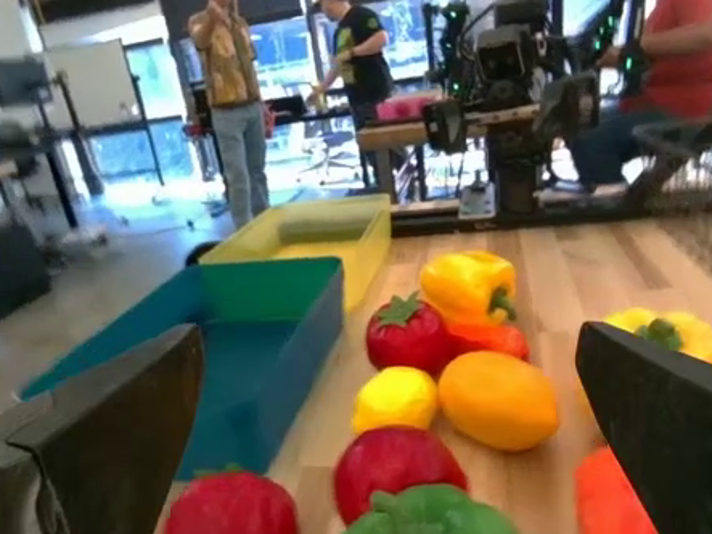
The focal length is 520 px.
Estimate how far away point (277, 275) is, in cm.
55.4
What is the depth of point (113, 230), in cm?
449.1
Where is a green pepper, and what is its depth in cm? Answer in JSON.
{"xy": [431, 513], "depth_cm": 20.5}
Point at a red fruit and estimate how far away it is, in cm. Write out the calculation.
Pixel: (396, 457)
Edge pixels: (335, 484), (449, 451)
Size in the image = √((449 − 335)² + (484 − 451)²) = 119 px
Physical size ≈ 6.1 cm
Depth = focal length × physical size / size in the image = 520 × 6.1 / 119 = 26.7 cm
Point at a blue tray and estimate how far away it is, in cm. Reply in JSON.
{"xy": [261, 304], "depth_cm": 57.0}
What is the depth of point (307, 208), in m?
0.798
